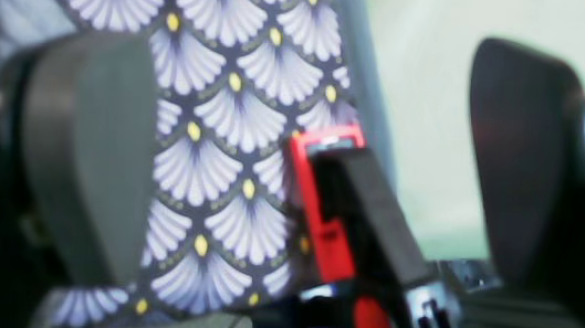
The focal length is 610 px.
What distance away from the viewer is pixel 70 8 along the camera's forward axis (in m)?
0.205

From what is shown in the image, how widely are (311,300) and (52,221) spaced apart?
183mm

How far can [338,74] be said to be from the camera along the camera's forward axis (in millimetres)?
235

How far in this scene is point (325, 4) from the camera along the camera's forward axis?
237 millimetres

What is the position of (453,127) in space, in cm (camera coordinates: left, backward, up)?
(-6.9, -25.5, 1.6)

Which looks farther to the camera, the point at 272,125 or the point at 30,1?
the point at 272,125

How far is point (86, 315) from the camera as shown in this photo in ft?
0.643

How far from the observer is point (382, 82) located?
245 millimetres

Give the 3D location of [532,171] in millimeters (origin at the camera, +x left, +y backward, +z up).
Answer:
(-34, -86, -1)

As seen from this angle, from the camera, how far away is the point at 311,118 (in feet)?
0.751

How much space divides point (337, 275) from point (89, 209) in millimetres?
146

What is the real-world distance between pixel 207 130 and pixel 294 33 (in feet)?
0.170

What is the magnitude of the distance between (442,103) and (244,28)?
0.091 m

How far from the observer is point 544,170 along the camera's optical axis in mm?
82

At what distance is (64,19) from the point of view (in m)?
0.188

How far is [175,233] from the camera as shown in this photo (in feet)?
0.670

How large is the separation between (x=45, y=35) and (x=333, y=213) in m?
0.110

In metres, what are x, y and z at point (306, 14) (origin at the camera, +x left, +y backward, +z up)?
(-0.006, -0.233, 0.058)

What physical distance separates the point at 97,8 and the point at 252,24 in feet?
0.178
